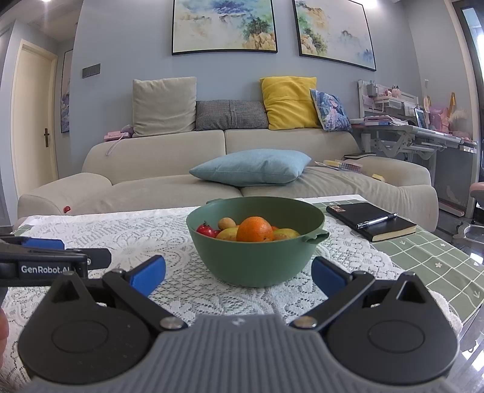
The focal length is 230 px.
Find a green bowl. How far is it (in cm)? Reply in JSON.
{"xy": [266, 264], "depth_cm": 24.5}
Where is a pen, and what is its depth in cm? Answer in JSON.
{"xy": [392, 216], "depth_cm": 44.4}
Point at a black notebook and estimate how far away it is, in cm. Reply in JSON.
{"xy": [351, 214], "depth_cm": 49.2}
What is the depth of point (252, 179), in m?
0.87
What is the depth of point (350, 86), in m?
1.57
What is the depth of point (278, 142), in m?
1.42
